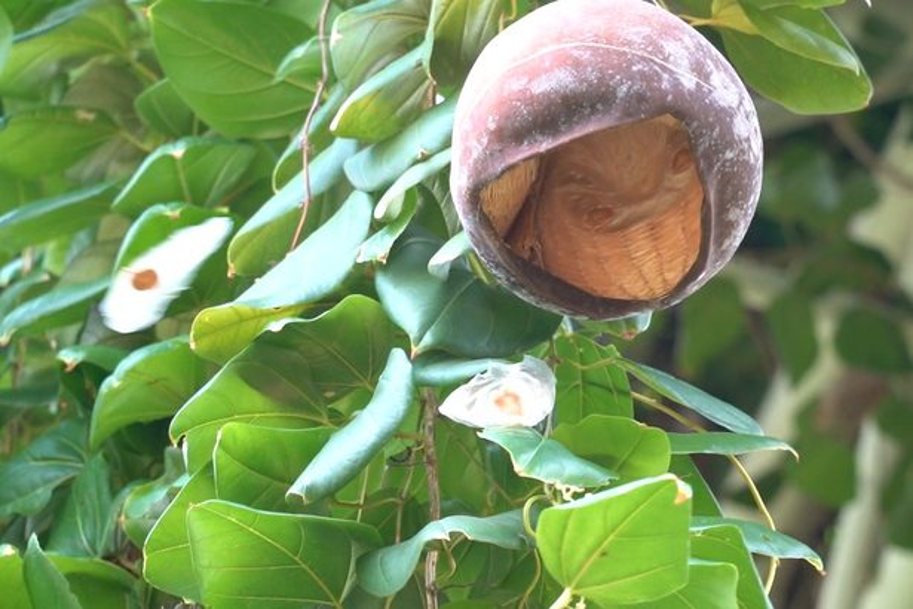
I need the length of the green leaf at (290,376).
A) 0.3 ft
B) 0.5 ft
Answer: B
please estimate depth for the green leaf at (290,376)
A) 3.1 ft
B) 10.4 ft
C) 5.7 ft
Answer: C
